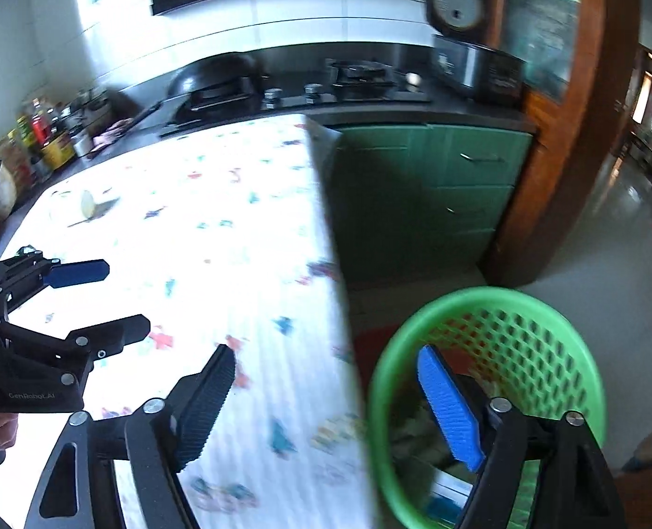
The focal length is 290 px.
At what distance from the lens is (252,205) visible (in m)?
0.353

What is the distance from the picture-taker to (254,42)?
80.9 cm

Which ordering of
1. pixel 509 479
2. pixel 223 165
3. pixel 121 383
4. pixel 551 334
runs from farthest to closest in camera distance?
pixel 223 165
pixel 551 334
pixel 121 383
pixel 509 479

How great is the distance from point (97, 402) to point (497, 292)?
42.1 cm

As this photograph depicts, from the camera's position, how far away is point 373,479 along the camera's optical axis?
0.525 feet

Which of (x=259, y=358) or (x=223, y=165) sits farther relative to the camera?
(x=223, y=165)

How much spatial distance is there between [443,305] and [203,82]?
833 millimetres

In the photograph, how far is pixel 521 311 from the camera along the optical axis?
26.5 cm

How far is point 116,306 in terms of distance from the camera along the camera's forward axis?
10.17 inches

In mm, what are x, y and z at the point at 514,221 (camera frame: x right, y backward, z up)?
(711, -916, 170)

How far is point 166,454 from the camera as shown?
54 millimetres

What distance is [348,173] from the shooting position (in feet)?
2.395

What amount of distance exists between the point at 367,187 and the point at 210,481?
0.752m

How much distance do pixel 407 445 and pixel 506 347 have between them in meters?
0.174

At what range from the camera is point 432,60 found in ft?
2.448

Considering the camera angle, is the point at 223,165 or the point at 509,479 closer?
the point at 509,479

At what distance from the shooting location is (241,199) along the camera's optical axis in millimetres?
363

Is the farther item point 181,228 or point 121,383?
point 181,228

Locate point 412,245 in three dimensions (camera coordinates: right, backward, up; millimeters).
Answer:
(310, -1001, 70)

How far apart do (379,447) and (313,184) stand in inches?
12.44

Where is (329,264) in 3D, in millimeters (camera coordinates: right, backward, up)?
(4, -286, 0)

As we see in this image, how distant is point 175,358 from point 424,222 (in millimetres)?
864

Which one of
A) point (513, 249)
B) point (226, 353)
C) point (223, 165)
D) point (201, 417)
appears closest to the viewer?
point (201, 417)
